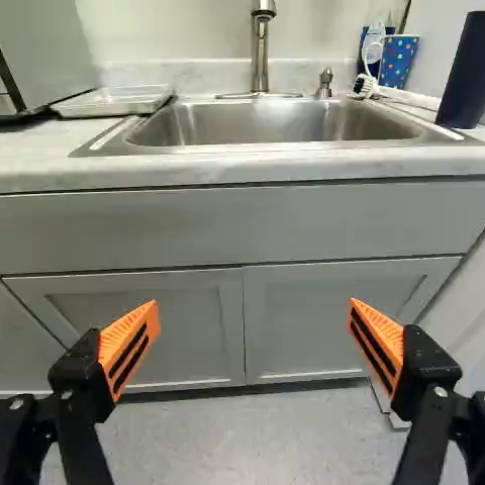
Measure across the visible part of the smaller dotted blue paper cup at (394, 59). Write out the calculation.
Physical span ~ 7.6 cm
Edges: (382, 58), (411, 62)
Span in pixels = sqrt((411 - 382)**2 + (62 - 58)**2) = 29 px
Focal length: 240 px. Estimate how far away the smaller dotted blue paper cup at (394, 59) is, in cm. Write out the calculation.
Depth = focal length * physical span / span in pixels = 240 * 7.6 / 29 = 62.9 cm
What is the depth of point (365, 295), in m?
0.546
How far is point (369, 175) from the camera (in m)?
0.359
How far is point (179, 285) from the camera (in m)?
0.484
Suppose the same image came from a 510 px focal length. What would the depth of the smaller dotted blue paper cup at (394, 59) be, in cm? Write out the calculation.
Depth = focal length * physical span / span in pixels = 510 * 7.6 / 29 = 133.7 cm
